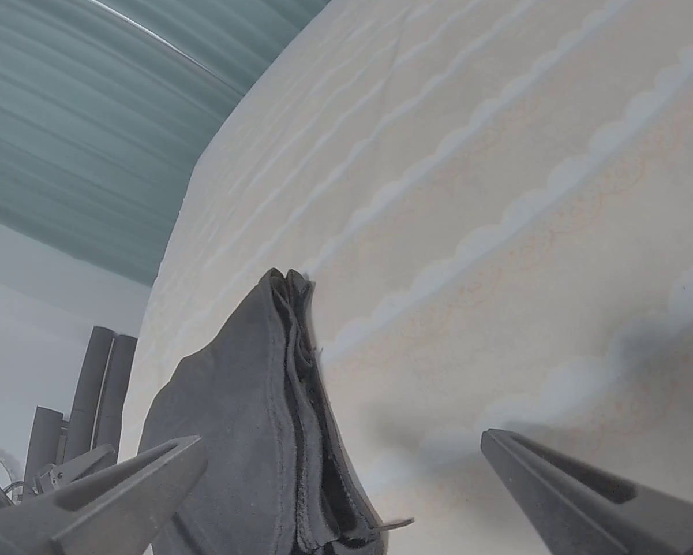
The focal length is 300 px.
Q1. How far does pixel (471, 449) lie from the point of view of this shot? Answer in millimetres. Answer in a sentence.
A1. Looking through the camera, pixel (471, 449) is about 103 mm away.

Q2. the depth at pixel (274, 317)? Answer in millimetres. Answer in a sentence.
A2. The z-distance from the camera to pixel (274, 317) is 196 mm.

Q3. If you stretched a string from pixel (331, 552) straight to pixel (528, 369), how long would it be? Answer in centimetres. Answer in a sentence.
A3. The distance separating pixel (331, 552) and pixel (528, 369) is roughly 11.8 cm.

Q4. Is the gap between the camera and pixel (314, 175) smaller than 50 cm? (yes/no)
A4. yes

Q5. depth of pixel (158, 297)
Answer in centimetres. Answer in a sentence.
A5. The estimated depth of pixel (158, 297) from the camera is 64.8 cm.

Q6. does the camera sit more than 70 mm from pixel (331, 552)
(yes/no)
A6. yes

